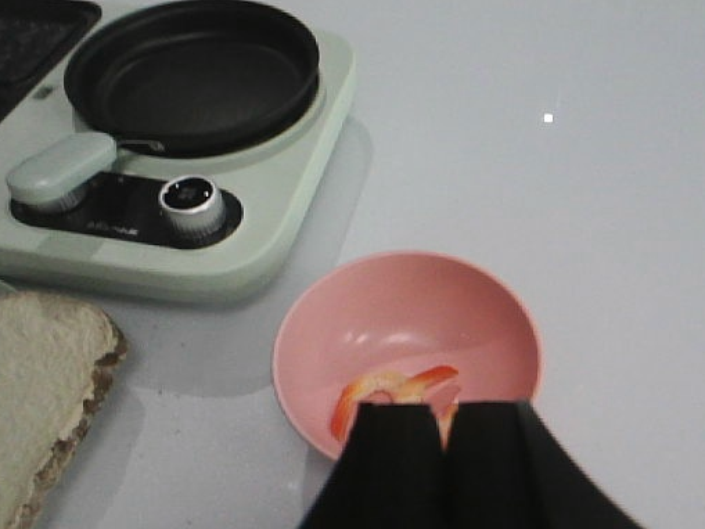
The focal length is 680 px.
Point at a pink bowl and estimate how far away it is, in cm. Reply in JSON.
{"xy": [410, 312], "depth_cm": 39.1}
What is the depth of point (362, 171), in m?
0.511
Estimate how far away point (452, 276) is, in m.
0.378
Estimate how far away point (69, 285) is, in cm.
40.4
